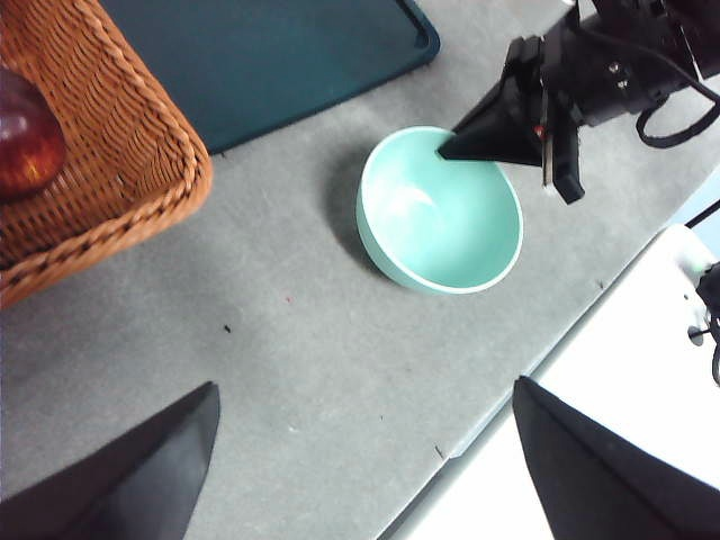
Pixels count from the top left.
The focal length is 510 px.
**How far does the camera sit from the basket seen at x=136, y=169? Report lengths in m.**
0.298 m

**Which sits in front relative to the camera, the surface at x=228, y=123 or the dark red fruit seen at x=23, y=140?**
The dark red fruit seen at x=23, y=140

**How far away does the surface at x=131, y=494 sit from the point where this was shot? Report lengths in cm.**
8.5 cm

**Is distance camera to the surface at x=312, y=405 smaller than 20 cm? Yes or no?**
No

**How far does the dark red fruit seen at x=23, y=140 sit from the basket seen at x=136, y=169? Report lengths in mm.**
62 mm

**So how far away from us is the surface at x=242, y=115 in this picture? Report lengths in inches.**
14.3 in

